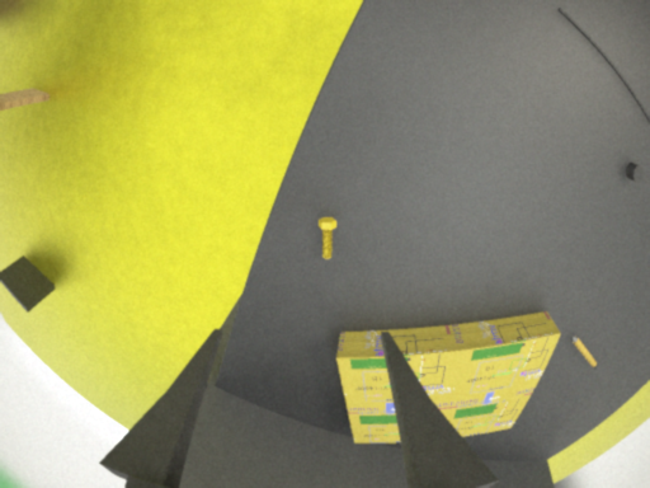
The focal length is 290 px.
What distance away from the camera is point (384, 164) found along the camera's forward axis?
0.206 meters

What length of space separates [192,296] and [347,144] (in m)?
1.209

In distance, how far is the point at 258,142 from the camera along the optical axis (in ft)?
2.784

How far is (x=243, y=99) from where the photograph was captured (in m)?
0.790

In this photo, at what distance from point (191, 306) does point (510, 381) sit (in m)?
1.296

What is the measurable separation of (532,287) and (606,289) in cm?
12.0

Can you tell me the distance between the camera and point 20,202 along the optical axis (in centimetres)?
118.2

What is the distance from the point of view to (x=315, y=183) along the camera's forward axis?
0.220m

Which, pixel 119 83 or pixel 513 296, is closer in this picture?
pixel 513 296

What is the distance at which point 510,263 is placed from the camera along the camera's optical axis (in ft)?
0.734

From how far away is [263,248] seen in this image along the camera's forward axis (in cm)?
25.4

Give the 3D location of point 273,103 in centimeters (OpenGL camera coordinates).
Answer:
(-15.5, 42.2, -78.6)

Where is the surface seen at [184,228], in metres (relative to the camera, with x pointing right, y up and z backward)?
(-0.549, 0.062, -1.034)

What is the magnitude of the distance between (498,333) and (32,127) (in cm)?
208.2

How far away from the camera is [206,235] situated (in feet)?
3.391

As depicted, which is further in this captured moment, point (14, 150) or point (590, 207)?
point (14, 150)

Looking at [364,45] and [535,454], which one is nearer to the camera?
[364,45]
